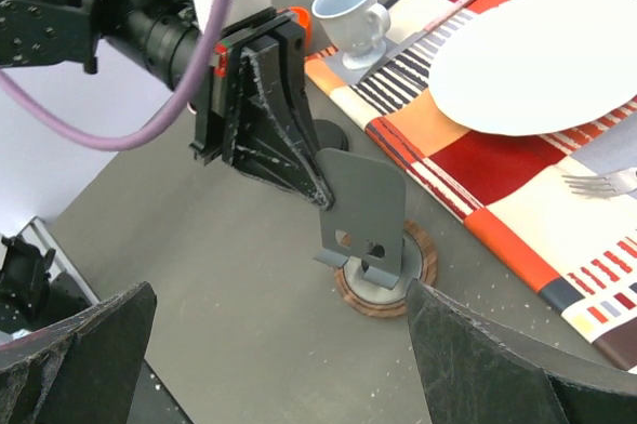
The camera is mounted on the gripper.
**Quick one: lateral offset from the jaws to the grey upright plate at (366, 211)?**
That's 5.6cm to the right.

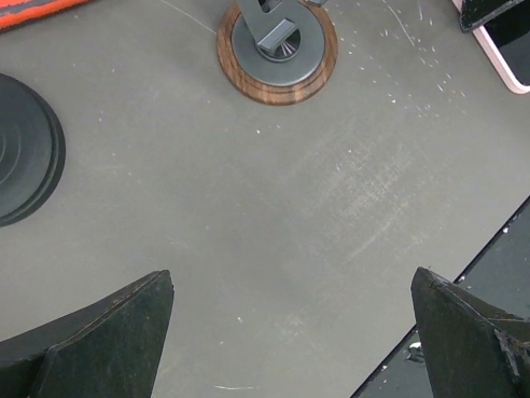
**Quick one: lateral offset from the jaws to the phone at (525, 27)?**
That's 19.1cm to the right.

